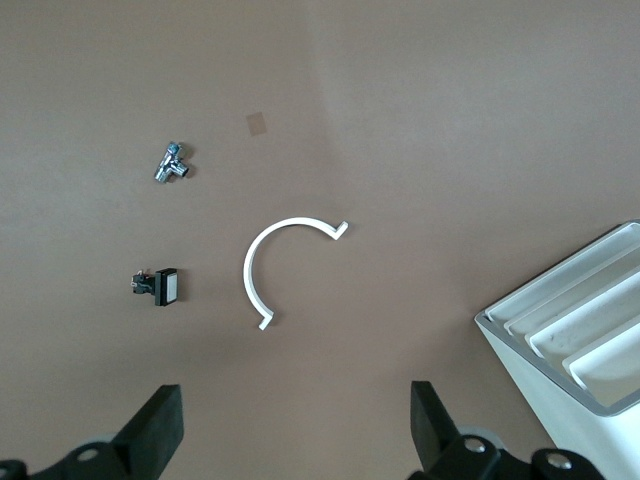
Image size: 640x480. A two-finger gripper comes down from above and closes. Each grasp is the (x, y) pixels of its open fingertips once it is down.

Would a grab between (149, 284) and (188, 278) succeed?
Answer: Yes

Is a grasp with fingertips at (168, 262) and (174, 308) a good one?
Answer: Yes

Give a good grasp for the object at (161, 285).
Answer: [[161, 264], [175, 306]]

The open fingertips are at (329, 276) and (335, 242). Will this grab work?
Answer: No

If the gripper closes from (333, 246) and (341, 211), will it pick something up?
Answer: Yes

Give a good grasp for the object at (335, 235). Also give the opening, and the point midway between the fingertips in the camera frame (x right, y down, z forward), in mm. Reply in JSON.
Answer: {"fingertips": [[323, 242], [327, 214]], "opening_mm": 41, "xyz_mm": [3, -23, 566]}

